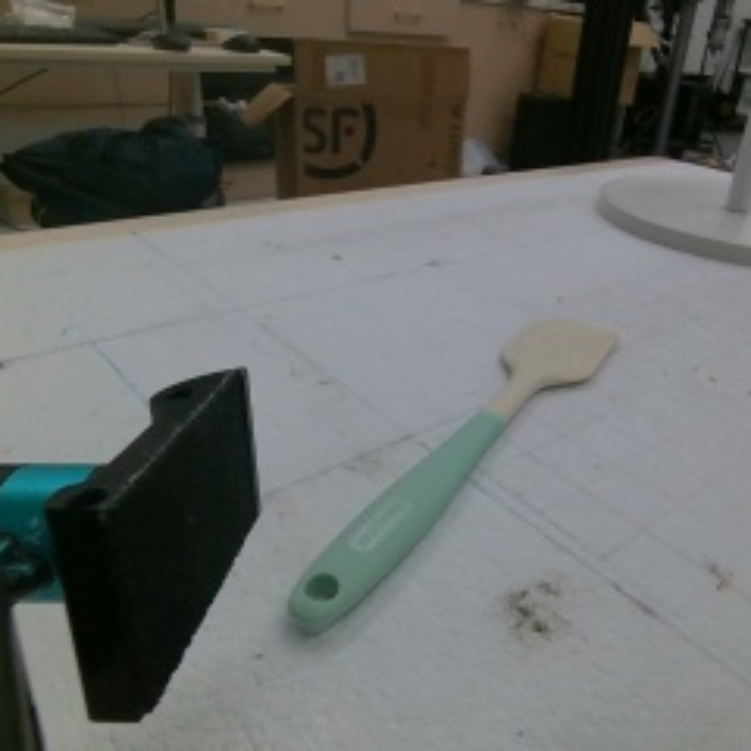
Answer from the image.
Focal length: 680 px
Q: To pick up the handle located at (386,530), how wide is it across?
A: 1.6 cm
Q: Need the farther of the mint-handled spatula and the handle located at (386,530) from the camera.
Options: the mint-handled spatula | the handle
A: the mint-handled spatula
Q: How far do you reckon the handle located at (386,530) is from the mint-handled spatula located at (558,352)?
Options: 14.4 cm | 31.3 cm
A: 14.4 cm
